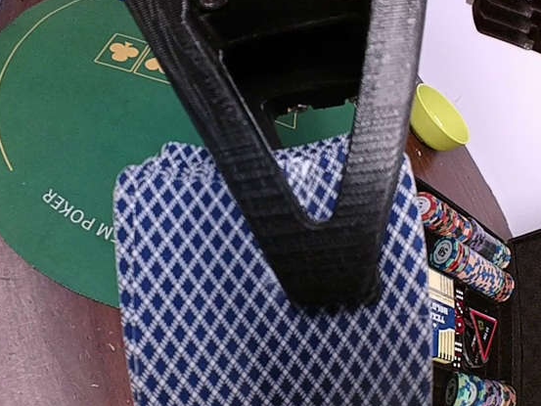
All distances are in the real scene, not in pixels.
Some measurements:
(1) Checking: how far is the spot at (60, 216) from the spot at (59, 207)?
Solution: 0.3 inches
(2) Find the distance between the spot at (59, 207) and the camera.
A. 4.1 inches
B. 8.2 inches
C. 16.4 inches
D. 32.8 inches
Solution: B.
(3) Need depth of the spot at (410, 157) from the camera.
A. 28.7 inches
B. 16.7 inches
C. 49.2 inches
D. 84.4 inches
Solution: B.
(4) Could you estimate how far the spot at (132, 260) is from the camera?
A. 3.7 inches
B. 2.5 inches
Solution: B.
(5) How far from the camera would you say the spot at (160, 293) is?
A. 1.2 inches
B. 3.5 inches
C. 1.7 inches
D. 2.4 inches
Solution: D.
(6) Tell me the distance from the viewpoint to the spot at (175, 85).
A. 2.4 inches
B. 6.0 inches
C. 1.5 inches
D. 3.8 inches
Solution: A.
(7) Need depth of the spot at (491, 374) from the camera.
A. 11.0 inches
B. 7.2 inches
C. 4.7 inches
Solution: A.
